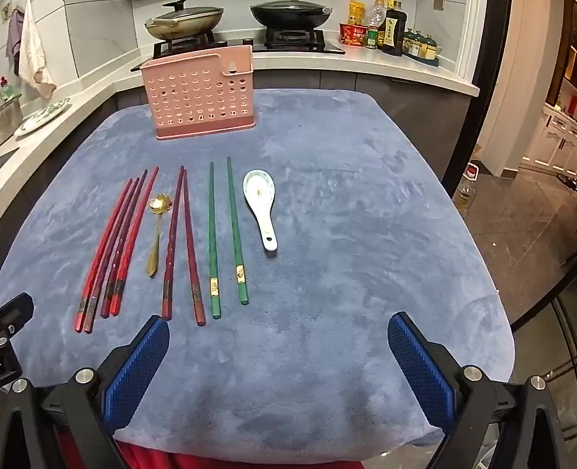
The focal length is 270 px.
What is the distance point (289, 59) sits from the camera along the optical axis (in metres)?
0.701

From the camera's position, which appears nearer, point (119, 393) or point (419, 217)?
point (119, 393)

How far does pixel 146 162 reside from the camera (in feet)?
1.279

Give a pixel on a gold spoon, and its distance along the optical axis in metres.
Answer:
[153, 263], 0.259 metres

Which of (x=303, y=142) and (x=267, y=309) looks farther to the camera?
(x=303, y=142)

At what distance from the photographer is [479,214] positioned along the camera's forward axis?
1.488m

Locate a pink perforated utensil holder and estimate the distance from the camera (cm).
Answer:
(201, 93), 38.8 cm

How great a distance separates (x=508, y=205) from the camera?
158.9 cm

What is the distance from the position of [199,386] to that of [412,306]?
0.203 metres

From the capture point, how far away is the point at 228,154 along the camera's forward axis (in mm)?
399

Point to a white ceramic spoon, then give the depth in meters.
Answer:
[263, 207], 0.307 meters

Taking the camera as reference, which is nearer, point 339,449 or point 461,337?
point 339,449

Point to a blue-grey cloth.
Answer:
[344,233]

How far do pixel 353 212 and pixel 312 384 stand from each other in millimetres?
201

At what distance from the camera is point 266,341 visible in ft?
0.700

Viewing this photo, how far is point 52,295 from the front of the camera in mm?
224

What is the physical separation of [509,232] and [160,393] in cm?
203.8

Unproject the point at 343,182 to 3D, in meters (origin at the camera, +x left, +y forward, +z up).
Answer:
(-0.074, 0.357, 0.071)

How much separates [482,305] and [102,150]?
66.4 cm

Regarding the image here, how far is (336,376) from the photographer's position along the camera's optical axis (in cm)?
19.2

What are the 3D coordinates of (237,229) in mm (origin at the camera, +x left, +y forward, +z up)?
(56, 295, 6)
